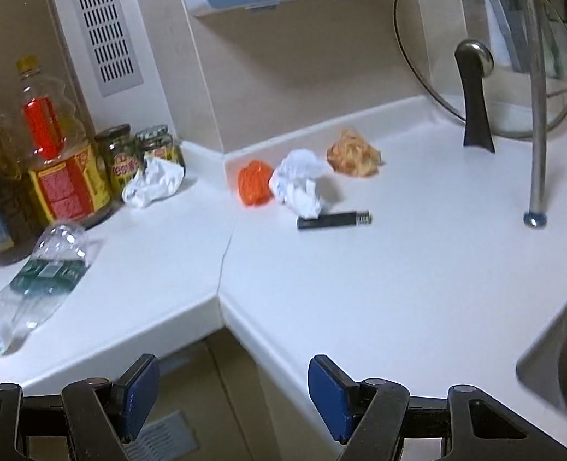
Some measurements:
Q: At what distance from the camera does the surface at (x=359, y=4) appear, in inches? Reply in plain English.
A: It's 24.3 inches away.
Q: Looking at this photo, what's the depth of the black lighter-like stick at (x=335, y=220), in inches? Reply in plain English.
A: 18.0 inches or so.
Q: What's the depth of the brownish wad at (x=354, y=152) in this frame, in inches? Reply in plain English.
A: Depth: 21.8 inches.
Q: Is it the surface at (x=123, y=275) or the surface at (x=201, y=132) that's closer to the camera? Reply in plain English.
A: The surface at (x=123, y=275) is nearer.
Q: What is the depth value of the surface at (x=134, y=298), in inches? Reply in plain English.
A: I'd say 15.7 inches.
Q: How far off is the black lighter-like stick at (x=335, y=220) from the surface at (x=377, y=84), in inches? Reply in plain English.
A: Around 14.4 inches.
Q: Tell me how far into the scene the surface at (x=430, y=70) sits, measured from the camera. Use inches. Reply in plain English.
A: Estimated at 28.7 inches.
